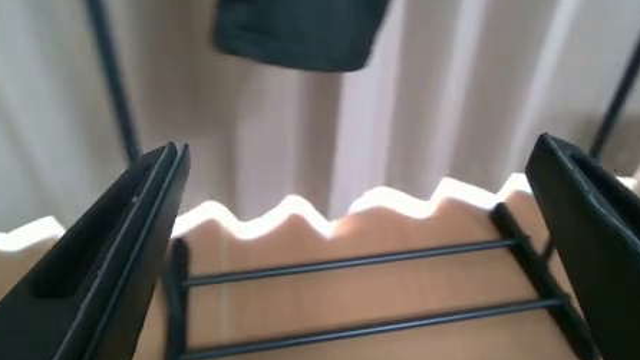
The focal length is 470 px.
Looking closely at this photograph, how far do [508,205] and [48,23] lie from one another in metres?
1.133

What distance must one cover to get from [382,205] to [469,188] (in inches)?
9.03

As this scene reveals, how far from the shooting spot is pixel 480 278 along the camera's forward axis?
111.7 centimetres

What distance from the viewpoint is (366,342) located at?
3.149 feet

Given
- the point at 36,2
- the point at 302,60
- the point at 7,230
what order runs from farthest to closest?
the point at 7,230
the point at 36,2
the point at 302,60

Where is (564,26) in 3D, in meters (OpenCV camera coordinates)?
(0.497, -0.312, 0.932)

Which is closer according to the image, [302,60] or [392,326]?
[302,60]

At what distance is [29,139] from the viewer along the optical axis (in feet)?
3.361

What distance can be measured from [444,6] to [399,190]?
0.461 meters

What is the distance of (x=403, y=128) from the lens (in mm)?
1066

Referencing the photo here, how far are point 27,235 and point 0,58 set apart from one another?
0.462m

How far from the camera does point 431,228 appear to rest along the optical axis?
1223mm

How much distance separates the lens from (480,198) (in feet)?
4.040

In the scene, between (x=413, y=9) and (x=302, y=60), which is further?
(x=413, y=9)

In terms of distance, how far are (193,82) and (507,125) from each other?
2.349 feet

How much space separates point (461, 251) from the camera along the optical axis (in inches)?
45.67

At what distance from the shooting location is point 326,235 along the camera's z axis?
3.879 ft

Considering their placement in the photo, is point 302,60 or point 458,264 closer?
point 302,60

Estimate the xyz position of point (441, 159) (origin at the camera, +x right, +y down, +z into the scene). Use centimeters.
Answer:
(29.4, -4.9, 112.9)

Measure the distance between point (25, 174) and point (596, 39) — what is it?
1.290m

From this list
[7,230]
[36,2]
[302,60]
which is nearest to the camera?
[302,60]

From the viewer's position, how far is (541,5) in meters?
0.913

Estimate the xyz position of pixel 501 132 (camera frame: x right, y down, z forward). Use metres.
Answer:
(0.430, -0.113, 1.098)
